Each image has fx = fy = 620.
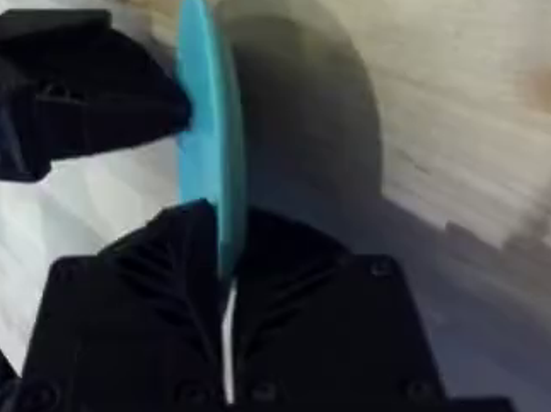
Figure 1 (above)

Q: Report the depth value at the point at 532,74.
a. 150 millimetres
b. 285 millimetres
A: a. 150 millimetres
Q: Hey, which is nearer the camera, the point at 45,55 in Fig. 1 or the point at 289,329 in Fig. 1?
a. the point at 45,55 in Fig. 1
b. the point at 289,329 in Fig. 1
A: b. the point at 289,329 in Fig. 1
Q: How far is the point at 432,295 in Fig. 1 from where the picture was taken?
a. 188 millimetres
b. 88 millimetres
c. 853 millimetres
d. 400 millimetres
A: a. 188 millimetres
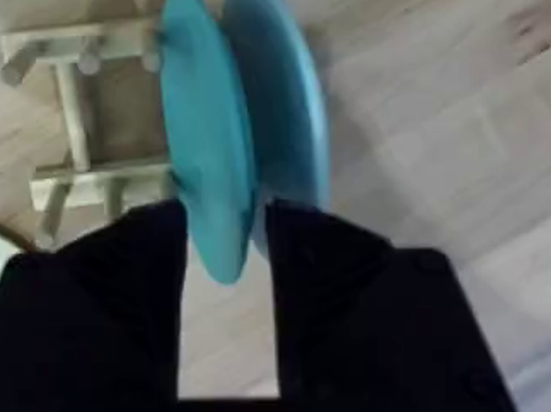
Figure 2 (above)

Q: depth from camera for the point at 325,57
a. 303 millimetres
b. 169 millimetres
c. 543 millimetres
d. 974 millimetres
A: a. 303 millimetres
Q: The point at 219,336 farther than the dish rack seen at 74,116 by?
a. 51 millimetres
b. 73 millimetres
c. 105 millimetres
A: b. 73 millimetres
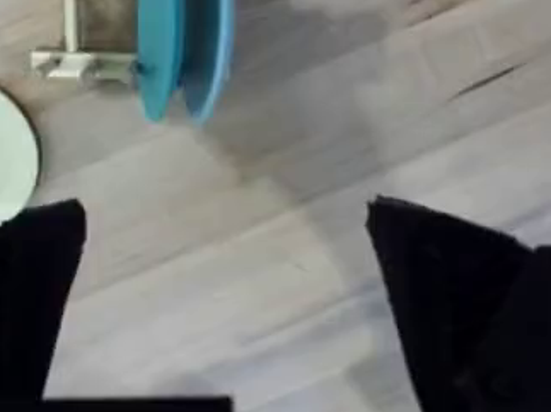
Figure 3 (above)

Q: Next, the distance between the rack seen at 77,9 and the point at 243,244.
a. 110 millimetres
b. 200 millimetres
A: b. 200 millimetres
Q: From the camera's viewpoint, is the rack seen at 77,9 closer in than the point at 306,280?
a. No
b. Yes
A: b. Yes
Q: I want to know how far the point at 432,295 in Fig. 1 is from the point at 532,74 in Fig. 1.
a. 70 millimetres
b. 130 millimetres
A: a. 70 millimetres
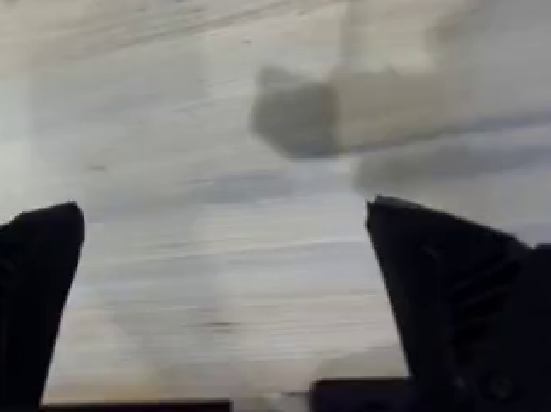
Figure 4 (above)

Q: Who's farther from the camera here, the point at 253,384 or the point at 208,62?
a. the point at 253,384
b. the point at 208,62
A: a. the point at 253,384
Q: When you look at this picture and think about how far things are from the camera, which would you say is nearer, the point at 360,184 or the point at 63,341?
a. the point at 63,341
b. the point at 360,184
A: b. the point at 360,184
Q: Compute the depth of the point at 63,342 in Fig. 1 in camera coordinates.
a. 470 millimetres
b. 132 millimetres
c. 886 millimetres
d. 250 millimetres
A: b. 132 millimetres
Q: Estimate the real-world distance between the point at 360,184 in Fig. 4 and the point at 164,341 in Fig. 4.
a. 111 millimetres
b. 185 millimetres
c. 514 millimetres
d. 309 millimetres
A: b. 185 millimetres
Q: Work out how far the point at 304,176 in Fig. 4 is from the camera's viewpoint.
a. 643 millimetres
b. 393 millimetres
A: b. 393 millimetres
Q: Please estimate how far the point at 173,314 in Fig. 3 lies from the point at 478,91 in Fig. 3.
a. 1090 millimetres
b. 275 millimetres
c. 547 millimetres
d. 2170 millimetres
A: b. 275 millimetres
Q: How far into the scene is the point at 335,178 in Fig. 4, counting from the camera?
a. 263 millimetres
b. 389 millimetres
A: b. 389 millimetres
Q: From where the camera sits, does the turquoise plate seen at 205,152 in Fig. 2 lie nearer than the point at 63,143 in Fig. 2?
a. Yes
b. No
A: a. Yes
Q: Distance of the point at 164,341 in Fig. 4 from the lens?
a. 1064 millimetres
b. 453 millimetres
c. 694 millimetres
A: b. 453 millimetres
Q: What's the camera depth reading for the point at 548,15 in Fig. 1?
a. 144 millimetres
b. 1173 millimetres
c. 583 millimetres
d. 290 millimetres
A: a. 144 millimetres
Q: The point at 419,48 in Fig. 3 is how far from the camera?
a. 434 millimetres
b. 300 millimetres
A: a. 434 millimetres
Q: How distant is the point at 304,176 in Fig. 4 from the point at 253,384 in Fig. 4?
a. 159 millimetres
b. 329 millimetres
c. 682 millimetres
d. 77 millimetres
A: a. 159 millimetres
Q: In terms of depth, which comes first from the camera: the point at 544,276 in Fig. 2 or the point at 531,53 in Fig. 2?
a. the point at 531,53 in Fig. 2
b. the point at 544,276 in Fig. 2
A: a. the point at 531,53 in Fig. 2
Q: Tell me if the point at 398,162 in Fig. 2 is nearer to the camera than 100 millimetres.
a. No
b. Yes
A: a. No
